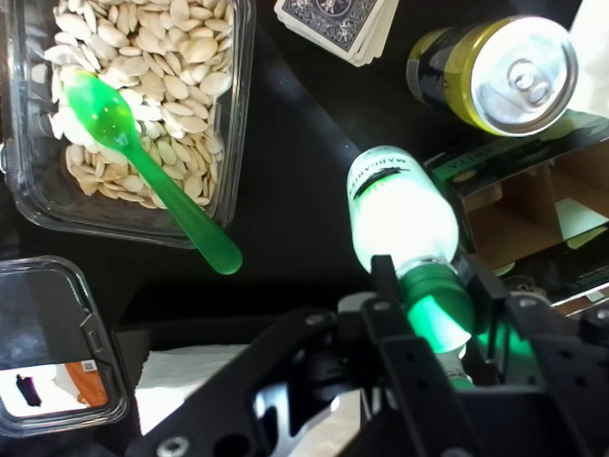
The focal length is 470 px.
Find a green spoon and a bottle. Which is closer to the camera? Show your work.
Green spoon: pixel (99, 105), depth ≈ 29.1 cm
Bottle: pixel (401, 211), depth ≈ 19.4 cm
Depths: 19.4 < 29.1
Answer: bottle
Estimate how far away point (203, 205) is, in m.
0.347
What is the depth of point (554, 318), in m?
0.120
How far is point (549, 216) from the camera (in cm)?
29.9
